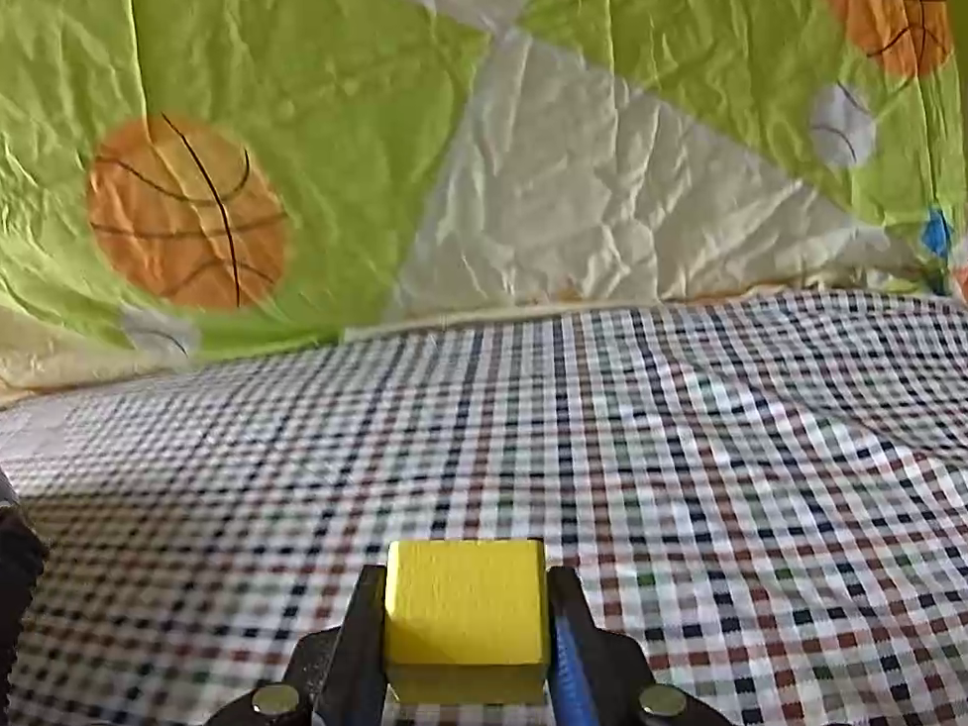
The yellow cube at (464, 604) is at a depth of 4 inches.
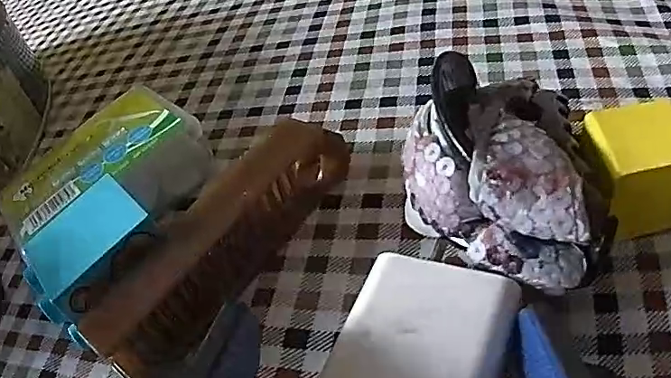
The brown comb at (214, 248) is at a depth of 6 inches.
